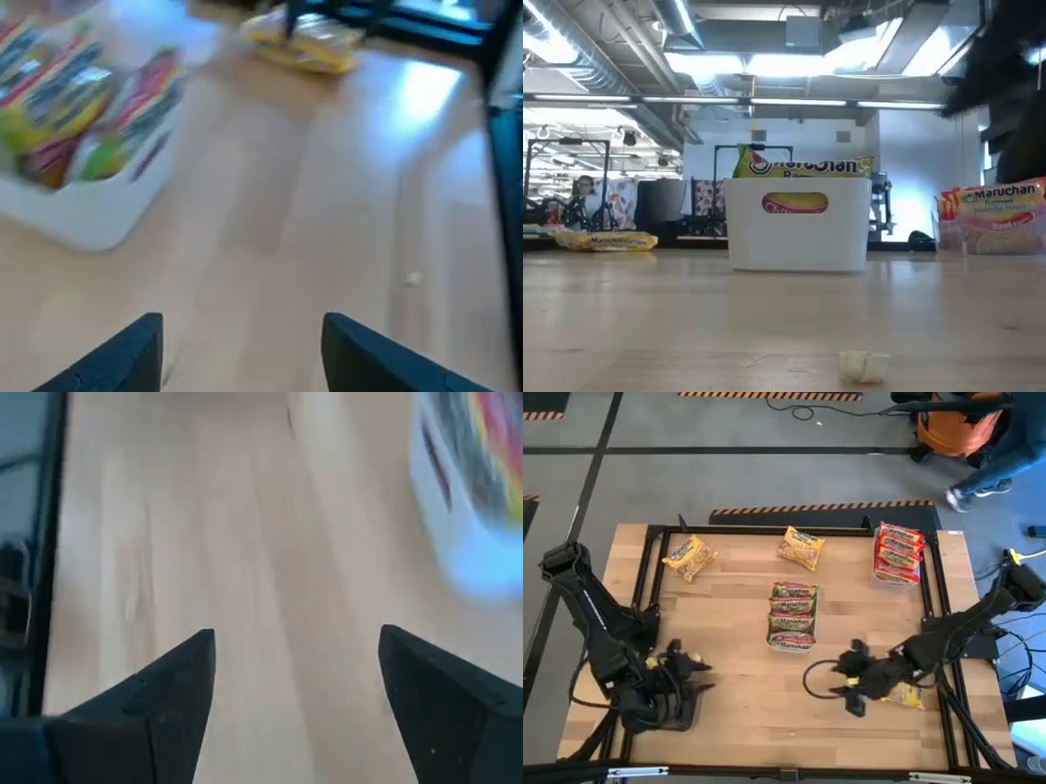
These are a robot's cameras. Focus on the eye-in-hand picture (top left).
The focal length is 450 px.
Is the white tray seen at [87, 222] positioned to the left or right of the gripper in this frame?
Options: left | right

left

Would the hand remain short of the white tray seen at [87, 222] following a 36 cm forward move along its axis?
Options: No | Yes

No

